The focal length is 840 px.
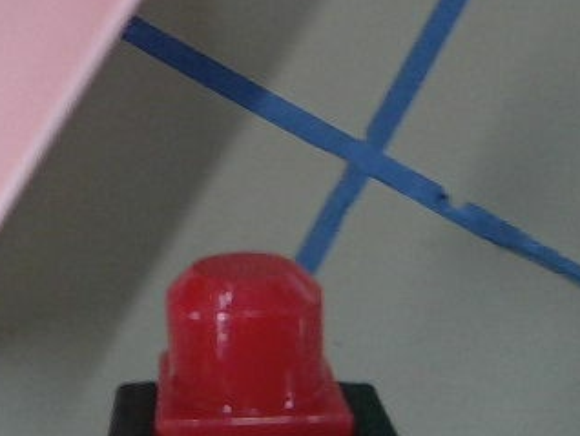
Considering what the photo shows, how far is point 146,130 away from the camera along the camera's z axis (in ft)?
1.016

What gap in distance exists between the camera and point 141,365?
1.053 ft

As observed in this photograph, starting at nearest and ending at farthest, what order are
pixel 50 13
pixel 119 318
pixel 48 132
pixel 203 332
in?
1. pixel 203 332
2. pixel 48 132
3. pixel 50 13
4. pixel 119 318

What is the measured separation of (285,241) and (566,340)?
0.374ft

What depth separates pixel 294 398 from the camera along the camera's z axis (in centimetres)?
14.2

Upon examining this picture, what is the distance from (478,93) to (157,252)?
135 millimetres

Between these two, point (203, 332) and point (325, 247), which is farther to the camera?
point (325, 247)

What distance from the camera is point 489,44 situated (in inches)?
12.74

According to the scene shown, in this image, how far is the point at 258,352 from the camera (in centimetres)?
14.0

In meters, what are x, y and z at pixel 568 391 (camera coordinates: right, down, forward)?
(0.105, 0.065, 0.345)

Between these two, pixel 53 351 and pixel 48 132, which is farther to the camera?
pixel 53 351

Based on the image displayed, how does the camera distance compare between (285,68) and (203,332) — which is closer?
(203,332)

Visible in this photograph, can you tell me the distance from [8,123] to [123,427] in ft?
0.616

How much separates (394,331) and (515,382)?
5.0cm

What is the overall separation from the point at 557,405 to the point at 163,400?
23.9cm

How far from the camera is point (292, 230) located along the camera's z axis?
1.058 feet

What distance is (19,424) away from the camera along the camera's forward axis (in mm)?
317

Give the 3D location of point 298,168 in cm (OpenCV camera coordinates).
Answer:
(0.3, -1.9, 32.0)

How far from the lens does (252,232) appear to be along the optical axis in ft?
1.051

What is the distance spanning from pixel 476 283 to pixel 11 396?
181 mm

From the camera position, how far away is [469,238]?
33.2 centimetres

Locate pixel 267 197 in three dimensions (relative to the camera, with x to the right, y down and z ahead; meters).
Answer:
(-0.009, -0.008, 0.319)

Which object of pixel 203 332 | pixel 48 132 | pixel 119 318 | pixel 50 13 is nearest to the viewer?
pixel 203 332
